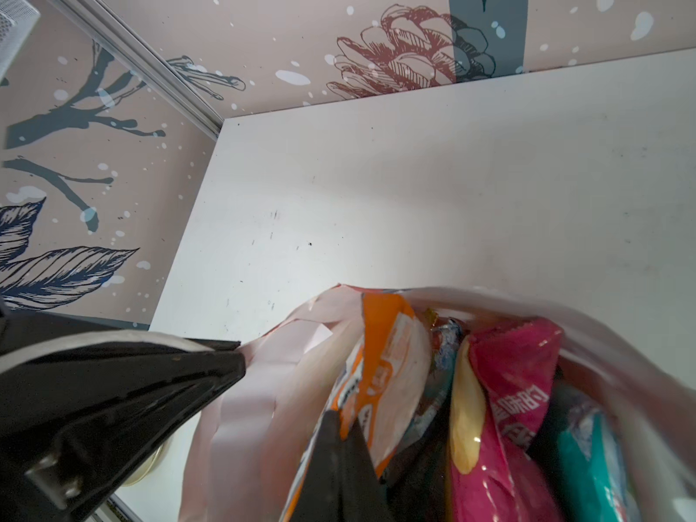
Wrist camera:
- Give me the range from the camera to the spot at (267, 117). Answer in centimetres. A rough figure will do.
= 60
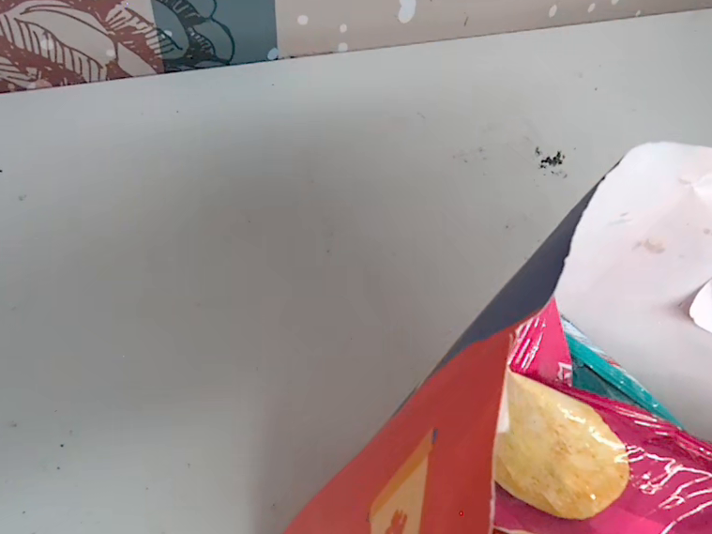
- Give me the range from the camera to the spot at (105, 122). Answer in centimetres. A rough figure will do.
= 49
